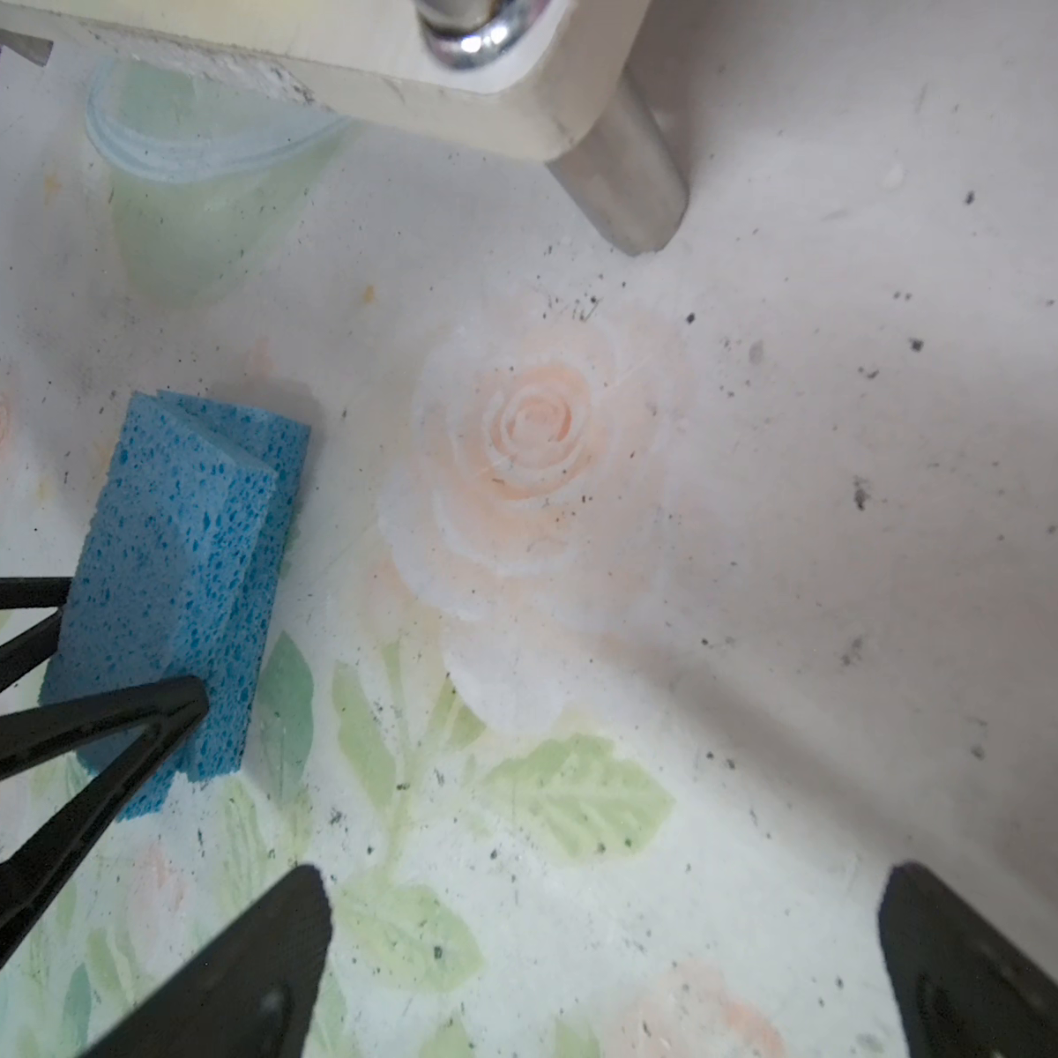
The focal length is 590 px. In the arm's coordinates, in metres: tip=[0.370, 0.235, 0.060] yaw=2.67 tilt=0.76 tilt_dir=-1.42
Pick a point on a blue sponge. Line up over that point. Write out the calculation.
Blue sponge: at (172, 592)
Spot straight below the gripper: (700, 819)
Error right in the image ~ -0.162 m
Error up in the image ~ 0.053 m
Image right, in the arm's axes = (cos(yaw), sin(yaw)) = (cos(2.67), sin(2.67)) = (-0.891, 0.454)
Image up, in the arm's axes = (-sin(yaw), cos(yaw)) = (-0.454, -0.891)
Move = error right * image right + error up * image up = -0.162 * (-0.891, 0.454) + 0.053 * (-0.454, -0.891) = (0.120, -0.121) m
Goal = tip + move = (0.370, 0.235) + (0.120, -0.121) = (0.490, 0.114) m
Distance to move = sqrt(0.120**2 + (-0.121)**2) = 0.170 m
Already lined up (within 0.02 m)? 0.170 >= 0.02, so no
